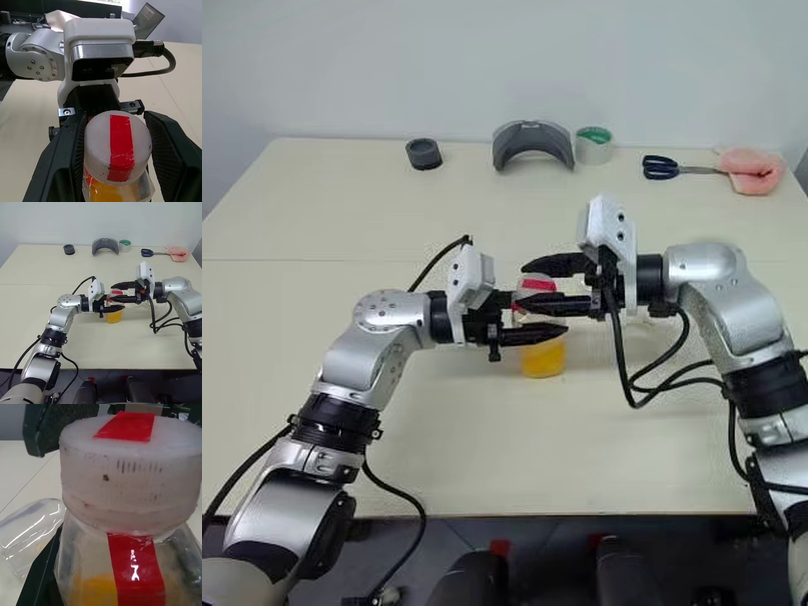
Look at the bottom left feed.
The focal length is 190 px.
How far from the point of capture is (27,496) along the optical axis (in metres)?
0.344

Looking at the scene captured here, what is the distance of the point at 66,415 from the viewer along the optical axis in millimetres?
61

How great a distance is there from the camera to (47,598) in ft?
0.190

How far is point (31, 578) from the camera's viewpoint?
0.199 ft

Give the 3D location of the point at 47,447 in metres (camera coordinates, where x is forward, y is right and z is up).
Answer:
(0.060, -0.017, 0.018)

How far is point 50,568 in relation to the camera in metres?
0.063

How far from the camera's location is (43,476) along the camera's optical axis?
411 millimetres

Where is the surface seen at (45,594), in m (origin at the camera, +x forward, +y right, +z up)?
(0.058, -0.017, -0.028)

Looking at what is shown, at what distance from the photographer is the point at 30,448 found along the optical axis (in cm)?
5.8

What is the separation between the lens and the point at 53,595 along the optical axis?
0.200 ft

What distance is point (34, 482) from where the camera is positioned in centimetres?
38.9
